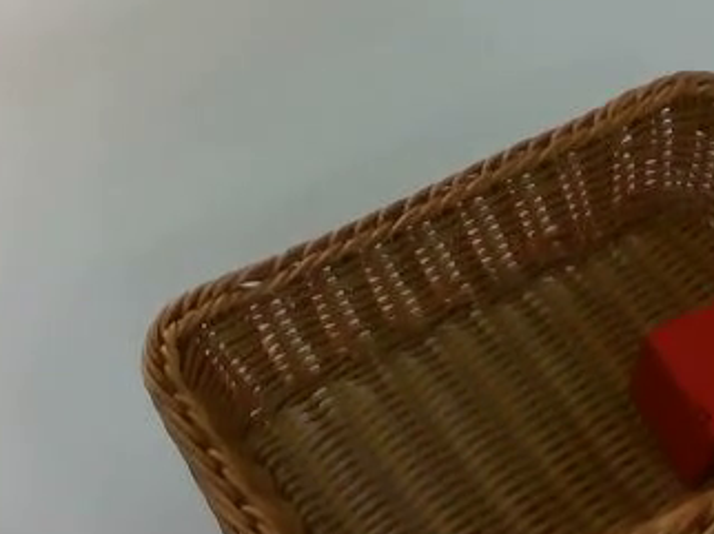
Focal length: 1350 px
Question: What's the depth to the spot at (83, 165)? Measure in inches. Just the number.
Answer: 26

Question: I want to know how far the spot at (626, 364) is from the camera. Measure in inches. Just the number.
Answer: 22

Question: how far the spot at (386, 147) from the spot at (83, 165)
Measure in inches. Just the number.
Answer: 6

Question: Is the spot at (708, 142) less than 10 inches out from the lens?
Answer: no

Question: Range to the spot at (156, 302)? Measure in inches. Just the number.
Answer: 24

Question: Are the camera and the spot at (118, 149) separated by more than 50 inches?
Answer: no

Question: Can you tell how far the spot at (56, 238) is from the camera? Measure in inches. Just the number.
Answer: 25

